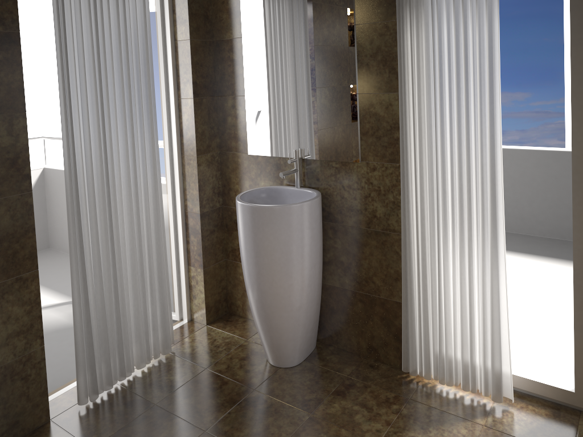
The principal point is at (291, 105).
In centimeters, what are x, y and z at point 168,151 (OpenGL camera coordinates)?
(-78, -29, -310)

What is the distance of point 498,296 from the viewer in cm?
218

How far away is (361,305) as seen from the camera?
2.65m

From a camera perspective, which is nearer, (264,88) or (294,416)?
(294,416)

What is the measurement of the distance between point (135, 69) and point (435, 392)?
2.20 meters

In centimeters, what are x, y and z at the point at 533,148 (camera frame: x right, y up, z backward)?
(222, -39, -452)

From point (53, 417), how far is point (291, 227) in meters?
1.40

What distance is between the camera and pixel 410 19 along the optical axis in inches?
92.2

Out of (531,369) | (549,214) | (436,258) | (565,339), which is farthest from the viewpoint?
(549,214)

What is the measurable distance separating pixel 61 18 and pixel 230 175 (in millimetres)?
1388

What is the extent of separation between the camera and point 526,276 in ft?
12.0

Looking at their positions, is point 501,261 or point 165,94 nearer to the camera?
point 501,261

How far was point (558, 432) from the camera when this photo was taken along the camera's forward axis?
2.05m

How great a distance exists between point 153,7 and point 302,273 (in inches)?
72.2

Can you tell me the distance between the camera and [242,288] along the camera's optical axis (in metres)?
3.16

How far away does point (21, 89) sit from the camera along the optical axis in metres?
2.17

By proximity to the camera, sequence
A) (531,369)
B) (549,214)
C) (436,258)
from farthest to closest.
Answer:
(549,214) → (531,369) → (436,258)

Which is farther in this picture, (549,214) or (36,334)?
(549,214)

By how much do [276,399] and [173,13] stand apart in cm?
219

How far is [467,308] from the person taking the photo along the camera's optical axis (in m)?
2.29

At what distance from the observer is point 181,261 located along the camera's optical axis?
3.13 m

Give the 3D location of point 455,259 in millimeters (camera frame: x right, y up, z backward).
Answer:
(770, -721, -2305)

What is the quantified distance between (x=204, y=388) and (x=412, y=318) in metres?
1.09
